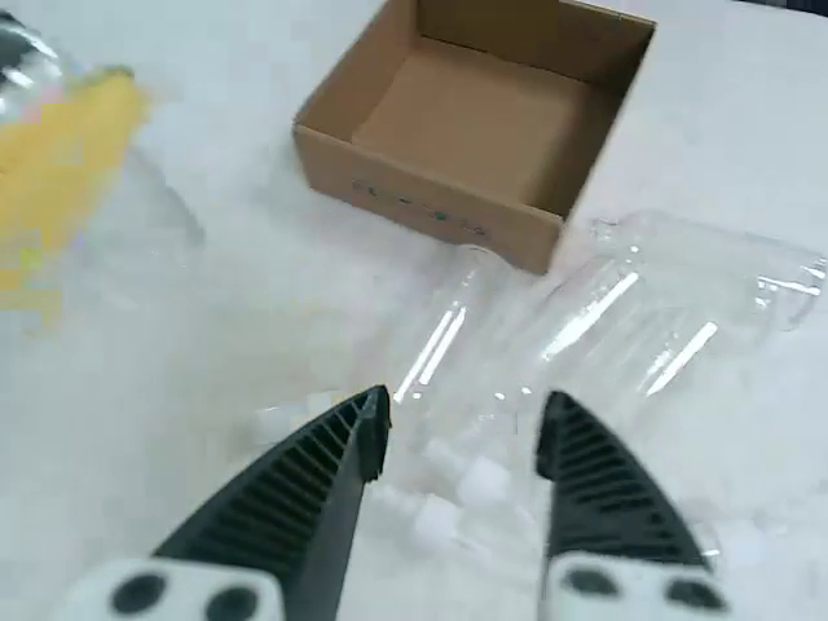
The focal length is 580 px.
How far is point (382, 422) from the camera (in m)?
0.132
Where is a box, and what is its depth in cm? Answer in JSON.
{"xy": [479, 117], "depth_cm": 38.7}
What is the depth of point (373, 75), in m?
0.372
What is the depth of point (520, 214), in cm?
28.8
